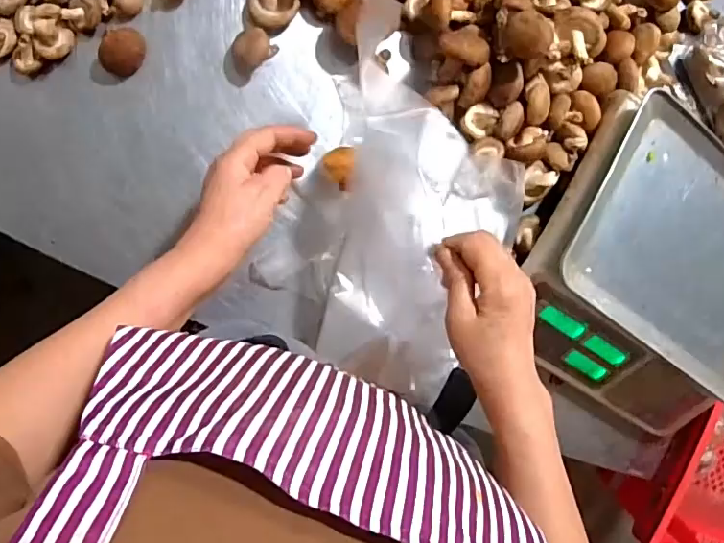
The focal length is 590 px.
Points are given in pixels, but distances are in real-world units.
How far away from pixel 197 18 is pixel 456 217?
1.164ft

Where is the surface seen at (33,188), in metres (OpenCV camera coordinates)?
(-0.368, -0.089, 0.581)

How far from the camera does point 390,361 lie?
0.632 meters

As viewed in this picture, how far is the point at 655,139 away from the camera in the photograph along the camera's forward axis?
55.6 cm

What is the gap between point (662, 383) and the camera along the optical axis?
63.6cm

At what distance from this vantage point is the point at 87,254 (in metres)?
0.595

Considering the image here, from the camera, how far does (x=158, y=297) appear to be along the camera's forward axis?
40.2cm

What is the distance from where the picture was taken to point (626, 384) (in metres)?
0.651

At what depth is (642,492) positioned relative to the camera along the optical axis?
75.2 cm

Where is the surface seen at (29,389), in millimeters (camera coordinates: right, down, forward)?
(-221, 80, 342)

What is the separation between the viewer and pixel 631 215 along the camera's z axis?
56.0 cm

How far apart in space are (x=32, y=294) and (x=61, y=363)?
1.166 m

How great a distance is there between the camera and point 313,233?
619 mm

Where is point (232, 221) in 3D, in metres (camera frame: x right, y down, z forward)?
(-0.095, -0.036, 0.427)
